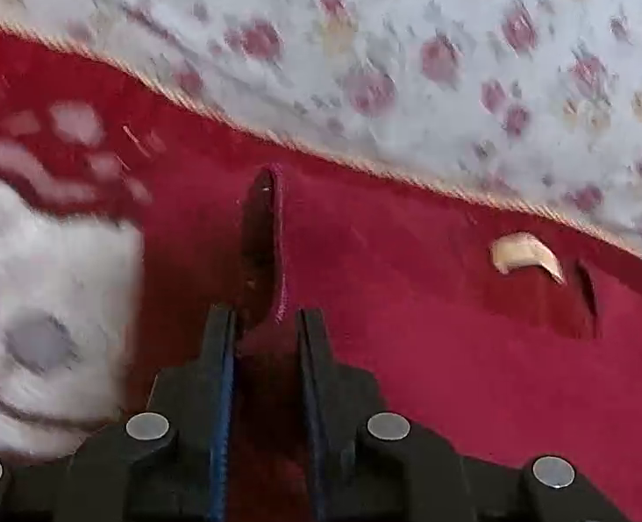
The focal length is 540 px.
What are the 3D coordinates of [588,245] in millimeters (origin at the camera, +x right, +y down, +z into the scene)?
(199, -7, 368)

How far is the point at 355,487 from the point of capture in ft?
0.221

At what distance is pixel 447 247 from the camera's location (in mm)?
292

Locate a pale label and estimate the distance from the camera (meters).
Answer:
(525, 257), 0.301 meters

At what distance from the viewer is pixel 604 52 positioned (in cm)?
32.0

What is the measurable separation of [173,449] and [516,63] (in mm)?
324

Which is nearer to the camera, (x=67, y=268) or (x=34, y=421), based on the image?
(x=34, y=421)

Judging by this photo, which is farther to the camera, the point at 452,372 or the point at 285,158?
the point at 285,158

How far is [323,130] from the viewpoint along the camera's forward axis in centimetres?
33.4

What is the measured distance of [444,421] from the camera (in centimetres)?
14.8

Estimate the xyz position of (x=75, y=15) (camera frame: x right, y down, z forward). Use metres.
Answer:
(-0.151, -0.151, 0.286)

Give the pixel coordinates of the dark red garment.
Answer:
(488, 369)

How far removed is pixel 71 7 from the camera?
283 millimetres

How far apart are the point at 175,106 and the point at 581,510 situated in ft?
1.012

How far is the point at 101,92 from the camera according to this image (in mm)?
285

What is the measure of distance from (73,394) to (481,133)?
0.941 feet

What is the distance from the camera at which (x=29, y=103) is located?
0.254 meters

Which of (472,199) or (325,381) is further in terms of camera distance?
(472,199)

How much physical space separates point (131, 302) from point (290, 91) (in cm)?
17.7
